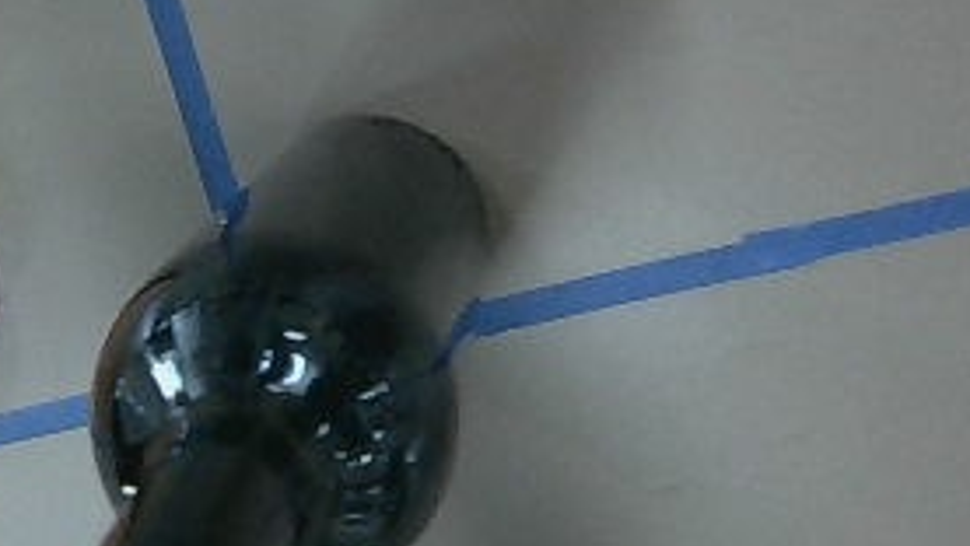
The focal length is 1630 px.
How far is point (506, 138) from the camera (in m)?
0.449
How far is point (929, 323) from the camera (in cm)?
43.3
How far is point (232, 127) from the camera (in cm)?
46.6
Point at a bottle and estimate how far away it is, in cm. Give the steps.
Pixel: (271, 404)
Edge pixels: (91, 410), (440, 487)
Size in pixels = sqrt((440 - 91)^2 + (487 - 410)^2) = 357 px
Actual size: about 7.0 cm
Distance from the camera = focal length * actual size / size in pixels = 1630 * 7.0 / 357 = 32.0 cm
